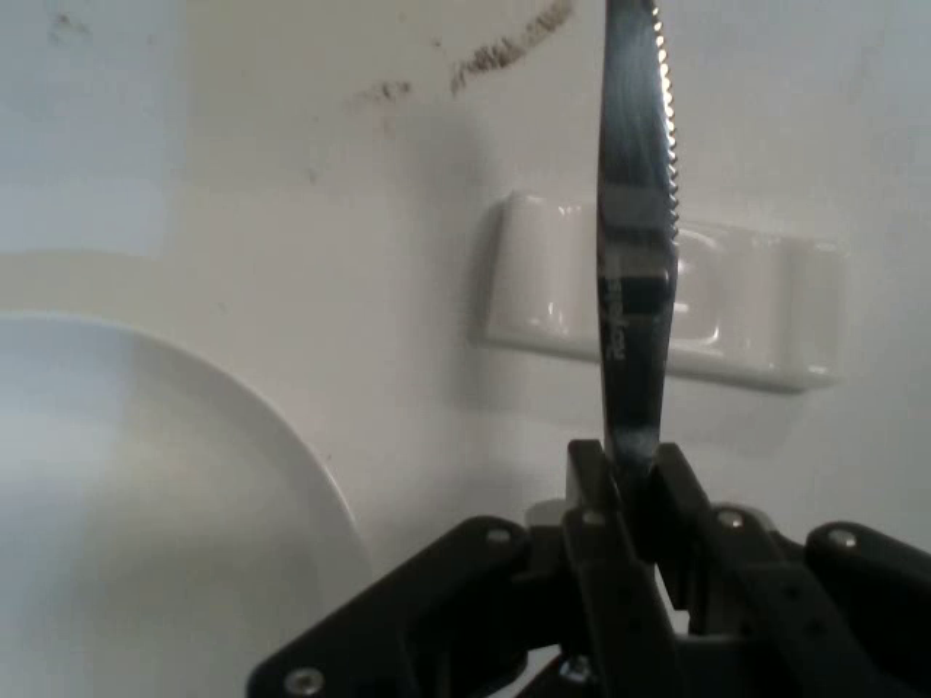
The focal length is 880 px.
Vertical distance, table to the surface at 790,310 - 0.6 inches
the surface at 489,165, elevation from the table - 0.0 inches
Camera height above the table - 10.2 inches
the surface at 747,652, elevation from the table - 6.0 inches
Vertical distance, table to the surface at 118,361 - 0.8 inches
